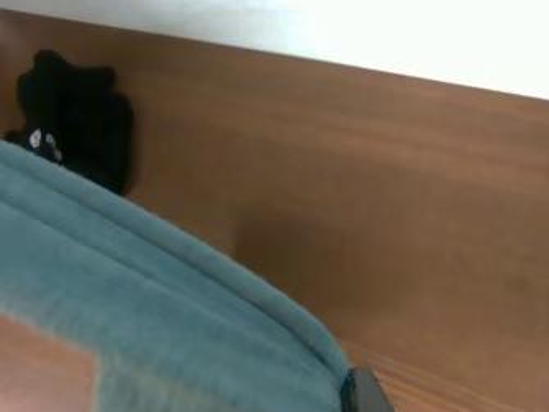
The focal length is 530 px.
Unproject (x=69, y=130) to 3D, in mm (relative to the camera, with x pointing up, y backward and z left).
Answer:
(107, -787, 286)

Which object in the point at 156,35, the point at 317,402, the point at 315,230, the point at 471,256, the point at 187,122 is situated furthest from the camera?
the point at 156,35

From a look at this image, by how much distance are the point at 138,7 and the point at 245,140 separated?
30.7cm

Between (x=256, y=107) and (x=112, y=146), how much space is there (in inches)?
8.31

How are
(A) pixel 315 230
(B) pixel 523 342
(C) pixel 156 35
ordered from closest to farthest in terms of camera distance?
(B) pixel 523 342
(A) pixel 315 230
(C) pixel 156 35

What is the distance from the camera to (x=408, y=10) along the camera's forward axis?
0.638 metres

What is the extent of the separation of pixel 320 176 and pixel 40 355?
0.405 m

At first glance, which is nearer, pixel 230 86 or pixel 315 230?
pixel 315 230

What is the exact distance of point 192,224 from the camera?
71.2 centimetres

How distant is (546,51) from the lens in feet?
1.973

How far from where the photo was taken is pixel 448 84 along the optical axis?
2.353 feet

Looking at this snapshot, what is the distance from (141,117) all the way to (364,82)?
0.339 m

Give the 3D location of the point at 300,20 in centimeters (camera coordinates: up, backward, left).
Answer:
(25.9, -74.0, -3.8)

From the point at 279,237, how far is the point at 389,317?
0.171m

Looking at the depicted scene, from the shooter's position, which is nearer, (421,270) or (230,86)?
(421,270)

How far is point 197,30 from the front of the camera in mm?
864

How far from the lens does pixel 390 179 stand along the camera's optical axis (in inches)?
26.33

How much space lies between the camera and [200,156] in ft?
2.507

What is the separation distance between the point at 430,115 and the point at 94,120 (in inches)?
18.71

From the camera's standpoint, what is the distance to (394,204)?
2.135ft

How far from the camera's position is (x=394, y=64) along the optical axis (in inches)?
28.99

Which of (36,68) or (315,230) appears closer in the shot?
(315,230)

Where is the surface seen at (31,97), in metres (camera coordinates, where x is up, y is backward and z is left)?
(0.154, -0.792, 0.340)
